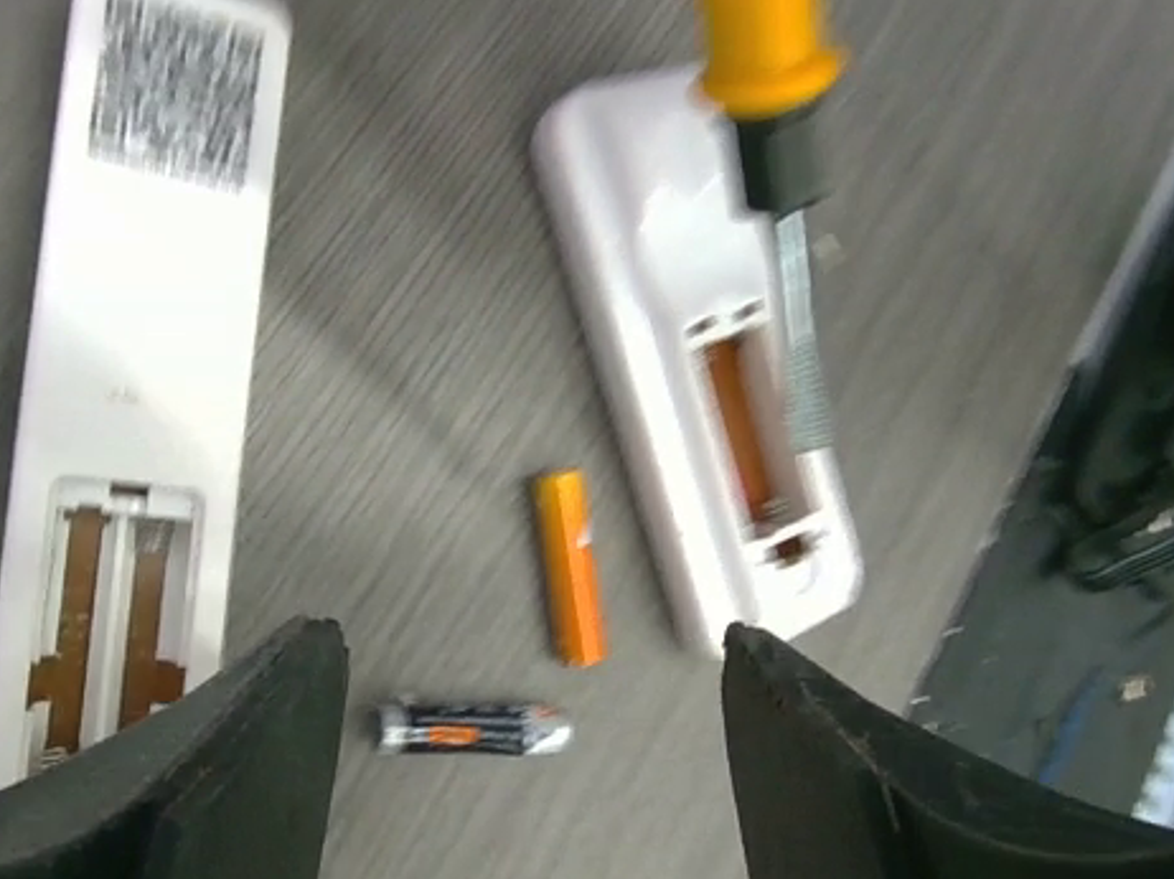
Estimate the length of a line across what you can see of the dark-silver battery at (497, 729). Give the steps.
Real span: about 4.3 cm
Opposite edges: (374, 729), (573, 729)
Span in the image = 573 - 374 = 199 px
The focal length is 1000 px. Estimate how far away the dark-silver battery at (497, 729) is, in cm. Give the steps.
Distance from the camera = focal length * real span / span in the image = 1000 * 4.3 / 199 = 21.6 cm
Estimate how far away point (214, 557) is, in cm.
17.0
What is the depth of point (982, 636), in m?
0.29
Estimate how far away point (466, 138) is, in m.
0.21
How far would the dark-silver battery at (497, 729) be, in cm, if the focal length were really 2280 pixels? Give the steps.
Distance from the camera = focal length * real span / span in the image = 2280 * 4.3 / 199 = 49.3 cm
